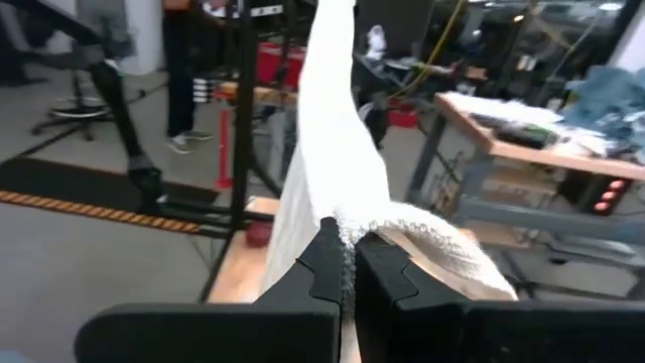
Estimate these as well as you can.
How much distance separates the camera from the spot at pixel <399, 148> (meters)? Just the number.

3.582

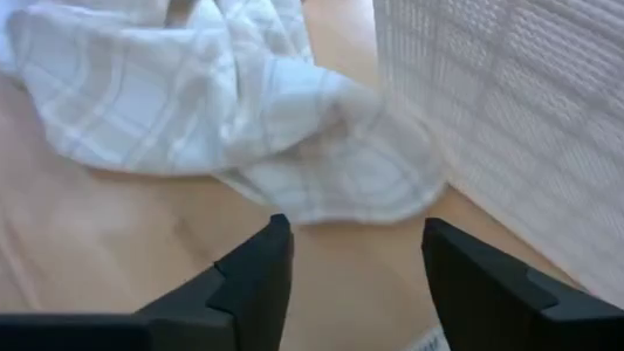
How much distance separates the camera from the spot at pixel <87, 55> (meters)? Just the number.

0.313

